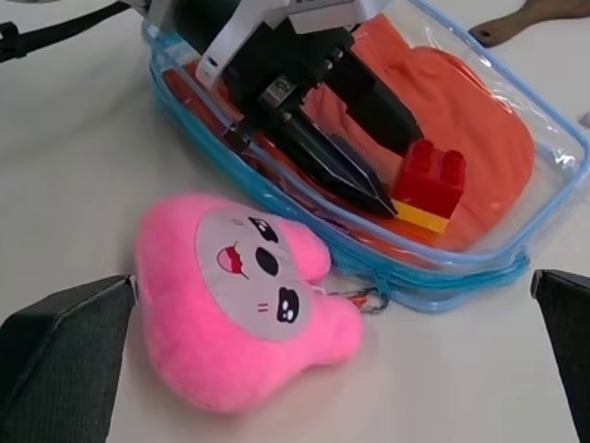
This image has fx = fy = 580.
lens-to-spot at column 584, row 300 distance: 3.4in
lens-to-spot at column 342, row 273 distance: 11.7in
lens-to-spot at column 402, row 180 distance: 11.8in
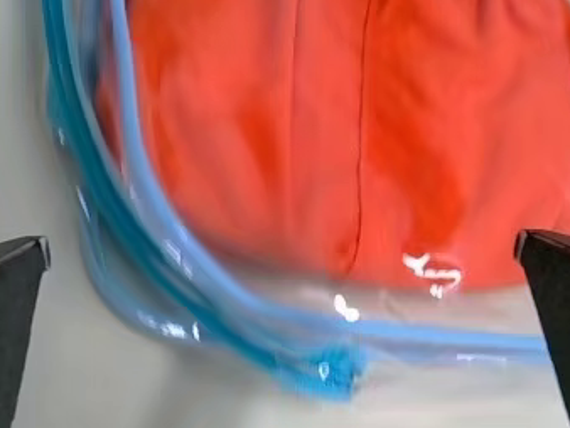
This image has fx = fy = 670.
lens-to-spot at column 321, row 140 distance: 7.2in
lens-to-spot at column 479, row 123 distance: 8.3in
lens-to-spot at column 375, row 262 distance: 7.2in
